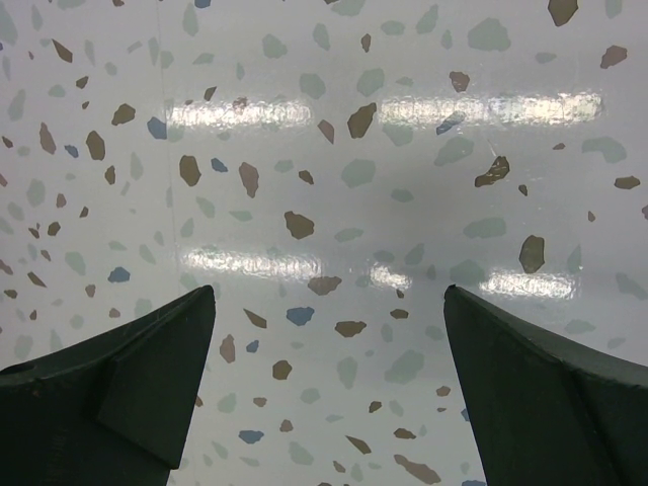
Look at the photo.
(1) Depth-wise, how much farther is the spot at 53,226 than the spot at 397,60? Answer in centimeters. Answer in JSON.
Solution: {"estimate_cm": 8.2}
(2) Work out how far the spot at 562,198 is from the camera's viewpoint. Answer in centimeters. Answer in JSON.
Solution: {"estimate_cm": 19.6}
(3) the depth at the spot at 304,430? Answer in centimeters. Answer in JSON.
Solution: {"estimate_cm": 26.6}
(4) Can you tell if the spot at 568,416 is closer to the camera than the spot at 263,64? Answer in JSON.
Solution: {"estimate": true}
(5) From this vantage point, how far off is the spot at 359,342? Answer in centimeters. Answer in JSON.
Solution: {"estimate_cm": 24.1}
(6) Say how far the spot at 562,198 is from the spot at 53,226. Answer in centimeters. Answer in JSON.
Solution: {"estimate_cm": 32.7}
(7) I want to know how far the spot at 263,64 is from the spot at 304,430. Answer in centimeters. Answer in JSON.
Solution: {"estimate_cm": 23.0}
